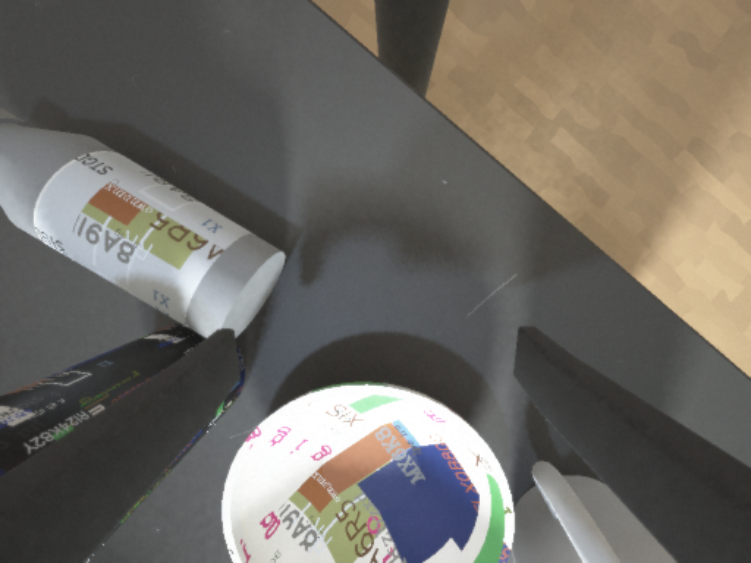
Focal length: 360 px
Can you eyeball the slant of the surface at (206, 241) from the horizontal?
43°
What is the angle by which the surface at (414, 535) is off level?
36°
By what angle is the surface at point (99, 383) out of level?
90°
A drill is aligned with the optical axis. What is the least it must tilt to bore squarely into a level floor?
8°
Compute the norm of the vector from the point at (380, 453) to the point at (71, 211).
176 millimeters
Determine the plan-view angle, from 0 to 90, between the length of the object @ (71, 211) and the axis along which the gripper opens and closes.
32°
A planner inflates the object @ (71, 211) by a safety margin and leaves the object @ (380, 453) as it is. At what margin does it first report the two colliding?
36 millimeters
